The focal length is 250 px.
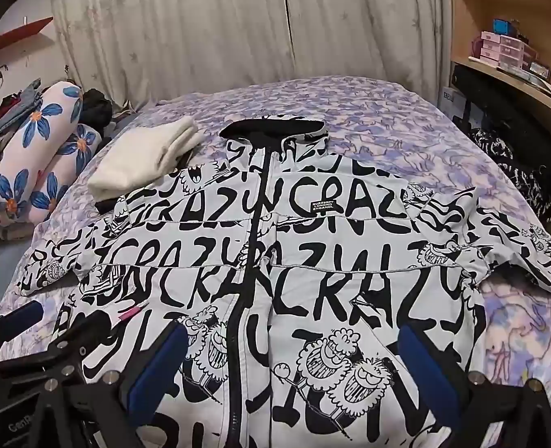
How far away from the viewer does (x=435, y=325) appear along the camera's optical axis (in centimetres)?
21.8

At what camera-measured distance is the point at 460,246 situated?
0.922ft

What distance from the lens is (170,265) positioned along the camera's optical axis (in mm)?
373

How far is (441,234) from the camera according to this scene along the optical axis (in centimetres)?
31.6

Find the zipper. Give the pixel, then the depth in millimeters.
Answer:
[247, 280], 331 millimeters

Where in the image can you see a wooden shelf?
(534, 92)

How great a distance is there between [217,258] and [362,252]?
214 mm

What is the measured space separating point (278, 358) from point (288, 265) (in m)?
0.14

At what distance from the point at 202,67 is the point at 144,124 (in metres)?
0.54

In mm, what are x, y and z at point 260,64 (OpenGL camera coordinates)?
(-101, 916, -1220)

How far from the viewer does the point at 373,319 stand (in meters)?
0.25

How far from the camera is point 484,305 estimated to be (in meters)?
0.21

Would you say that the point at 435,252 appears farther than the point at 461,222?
No

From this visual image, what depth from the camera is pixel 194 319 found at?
0.27 meters

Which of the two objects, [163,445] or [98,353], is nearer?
[163,445]

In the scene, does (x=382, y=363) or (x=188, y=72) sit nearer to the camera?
(x=382, y=363)

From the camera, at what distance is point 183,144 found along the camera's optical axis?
24.06 inches

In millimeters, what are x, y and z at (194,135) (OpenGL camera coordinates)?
(-233, 256, -659)

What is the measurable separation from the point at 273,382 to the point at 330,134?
1.966 feet
